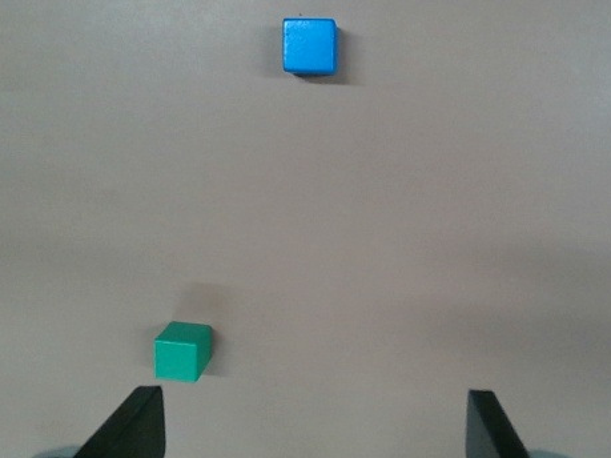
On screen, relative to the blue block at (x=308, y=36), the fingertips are lower.
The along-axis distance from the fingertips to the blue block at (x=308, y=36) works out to 35.4cm.
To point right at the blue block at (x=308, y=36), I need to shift 3.1cm left and 19.1cm up.
